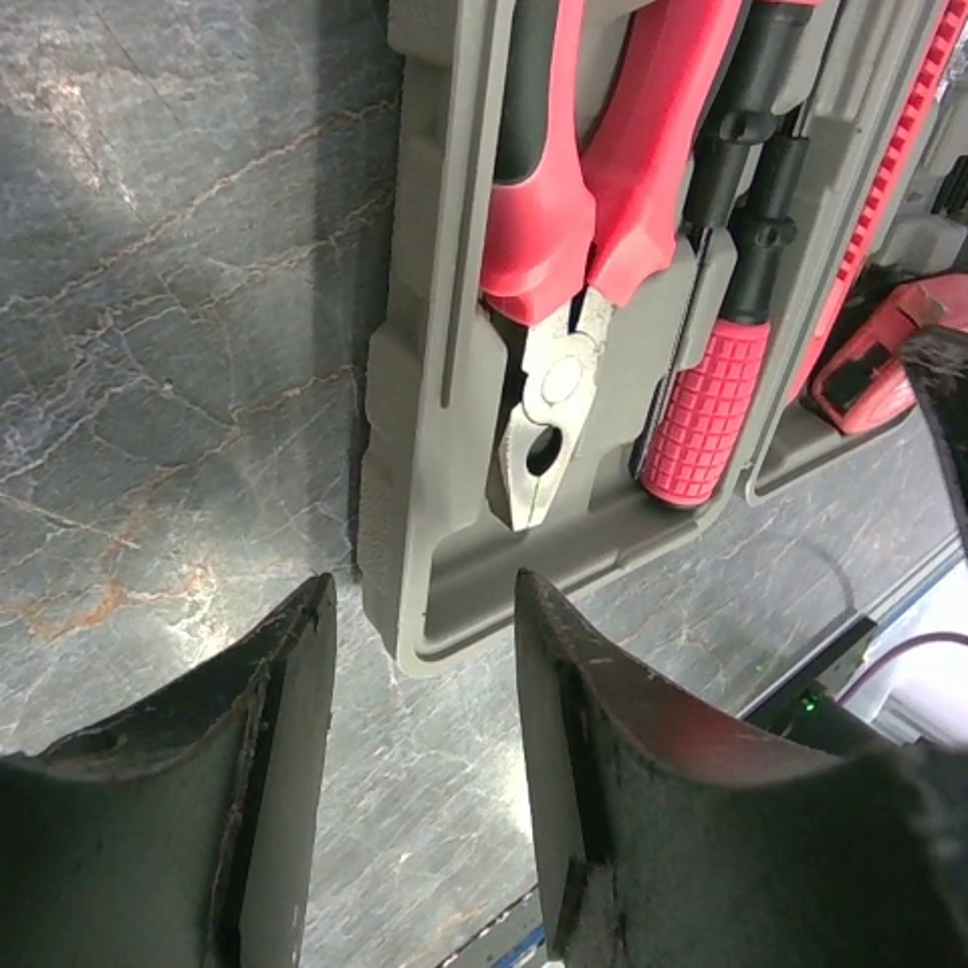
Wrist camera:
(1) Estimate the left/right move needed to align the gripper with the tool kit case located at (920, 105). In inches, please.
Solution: The left-right offset of the tool kit case located at (920, 105) with respect to the end effector is 4.9 in to the right.
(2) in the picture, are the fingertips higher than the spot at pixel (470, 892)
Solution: Yes.
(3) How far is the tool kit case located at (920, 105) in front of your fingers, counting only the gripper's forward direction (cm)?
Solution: The forward distance from the fingertips along the gripper's pointing direction to the tool kit case located at (920, 105) is 11.7 cm.
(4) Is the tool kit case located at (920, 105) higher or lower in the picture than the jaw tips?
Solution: In the picture, the tool kit case located at (920, 105) appears higher than the jaw tips.
